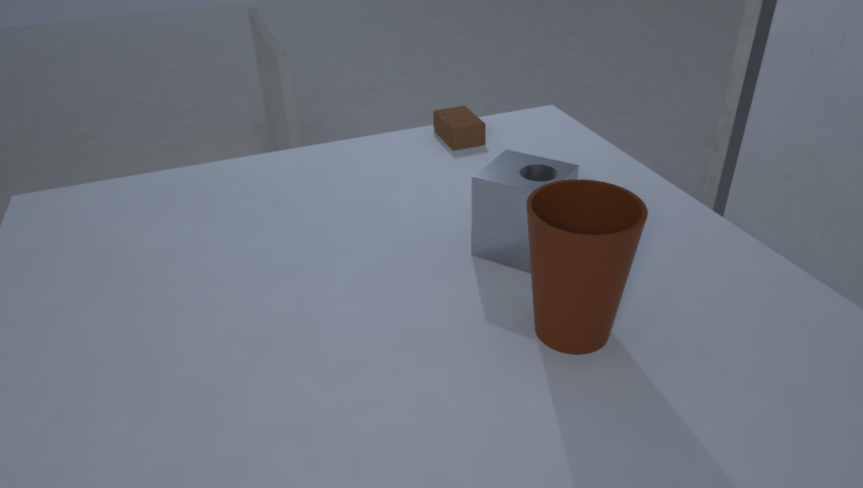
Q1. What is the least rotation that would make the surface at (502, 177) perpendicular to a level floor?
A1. 90 deg

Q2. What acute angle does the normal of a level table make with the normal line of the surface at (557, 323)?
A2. 84 deg

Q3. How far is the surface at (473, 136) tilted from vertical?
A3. 0 deg

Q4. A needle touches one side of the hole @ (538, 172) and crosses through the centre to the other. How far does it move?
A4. 1.1in

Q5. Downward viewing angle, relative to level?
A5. 33 deg

